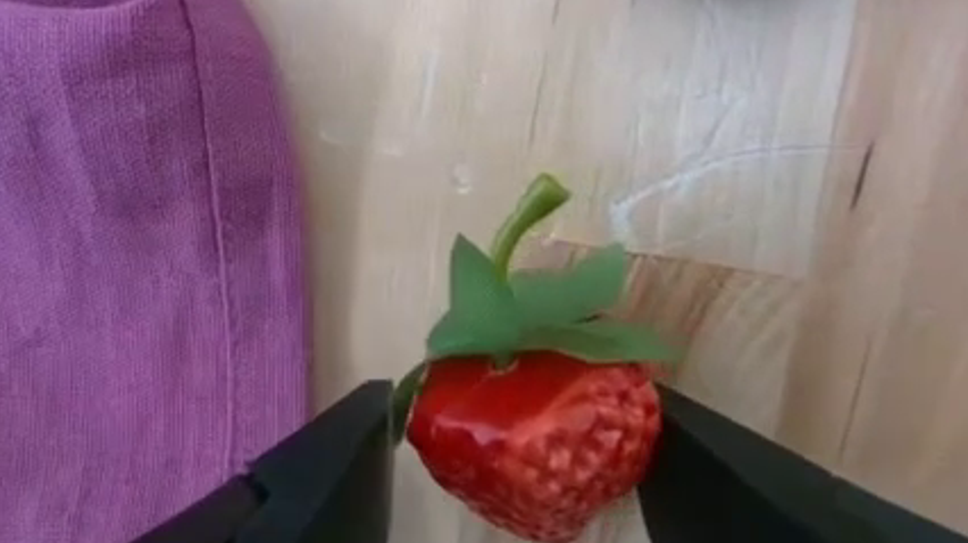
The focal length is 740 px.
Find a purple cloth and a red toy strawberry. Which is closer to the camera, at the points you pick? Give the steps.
Purple cloth: at (14, 357), depth ≈ 11.5 cm
Red toy strawberry: at (528, 391), depth ≈ 9.4 cm
Compare the depths: 9.4 < 11.5
Closer to the camera: red toy strawberry
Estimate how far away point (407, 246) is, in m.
0.12
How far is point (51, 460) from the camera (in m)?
0.12
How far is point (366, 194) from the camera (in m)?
0.12
